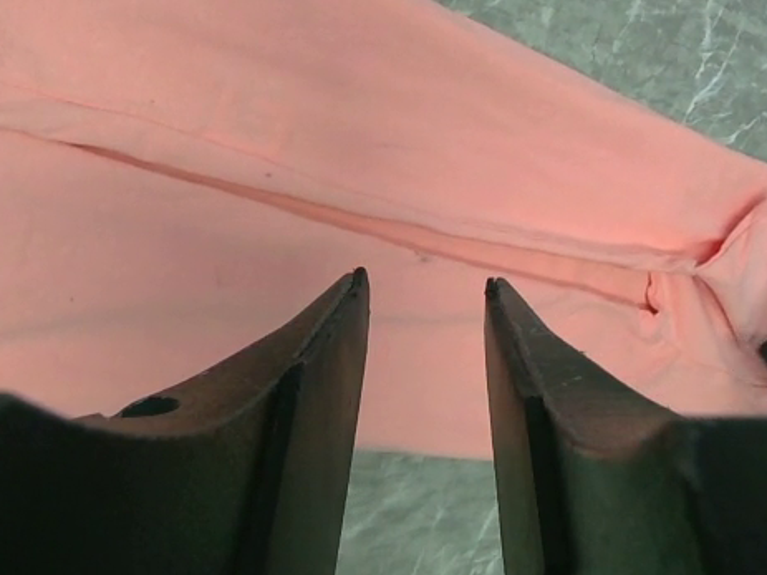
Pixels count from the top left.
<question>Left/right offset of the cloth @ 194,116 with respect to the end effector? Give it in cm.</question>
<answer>Around 10.2 cm left.</answer>
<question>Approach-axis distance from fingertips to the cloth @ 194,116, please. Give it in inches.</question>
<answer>About 4.6 in, forward only.</answer>
